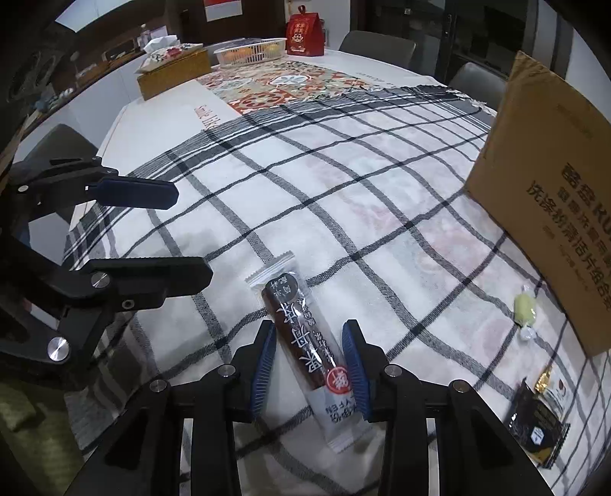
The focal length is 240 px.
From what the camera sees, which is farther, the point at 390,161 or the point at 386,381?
the point at 390,161

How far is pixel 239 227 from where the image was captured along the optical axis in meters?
0.166

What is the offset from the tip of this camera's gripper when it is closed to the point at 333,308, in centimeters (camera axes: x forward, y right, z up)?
(0.4, 1.3, 1.1)

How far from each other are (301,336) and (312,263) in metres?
0.052

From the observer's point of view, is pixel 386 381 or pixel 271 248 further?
pixel 271 248

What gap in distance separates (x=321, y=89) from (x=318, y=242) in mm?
339

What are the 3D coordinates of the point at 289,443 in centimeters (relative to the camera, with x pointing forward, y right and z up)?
(9.4, -1.0, -9.2)

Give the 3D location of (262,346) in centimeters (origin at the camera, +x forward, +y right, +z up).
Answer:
(9.5, -2.0, -3.6)

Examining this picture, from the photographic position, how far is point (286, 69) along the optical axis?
1.467 ft

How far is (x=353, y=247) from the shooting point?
0.154 metres

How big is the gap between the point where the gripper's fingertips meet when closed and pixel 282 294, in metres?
0.026

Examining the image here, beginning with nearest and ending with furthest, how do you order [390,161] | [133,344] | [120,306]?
[120,306] < [133,344] < [390,161]

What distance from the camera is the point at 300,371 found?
107mm

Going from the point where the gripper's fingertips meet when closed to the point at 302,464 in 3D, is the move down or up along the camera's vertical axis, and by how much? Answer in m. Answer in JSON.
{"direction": "down", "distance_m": 0.065}

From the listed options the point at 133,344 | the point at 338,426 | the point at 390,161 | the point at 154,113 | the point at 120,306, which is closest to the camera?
the point at 120,306

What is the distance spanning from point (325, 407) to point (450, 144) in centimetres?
31.1

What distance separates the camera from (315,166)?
0.659 feet

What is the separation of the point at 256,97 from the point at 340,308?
15.10 inches

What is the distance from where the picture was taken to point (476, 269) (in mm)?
141

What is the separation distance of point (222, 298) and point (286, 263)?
1.79 inches

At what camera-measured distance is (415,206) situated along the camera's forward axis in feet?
0.569

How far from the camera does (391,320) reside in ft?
0.417

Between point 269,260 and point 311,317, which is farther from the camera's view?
point 269,260

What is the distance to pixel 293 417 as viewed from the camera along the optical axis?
0.101 meters

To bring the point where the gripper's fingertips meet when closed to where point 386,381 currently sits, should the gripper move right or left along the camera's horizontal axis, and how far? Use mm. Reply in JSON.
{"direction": "right", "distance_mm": 26}

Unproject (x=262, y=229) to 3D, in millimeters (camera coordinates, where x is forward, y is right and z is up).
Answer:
(164, -33, 23)

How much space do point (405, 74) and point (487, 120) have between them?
281 millimetres
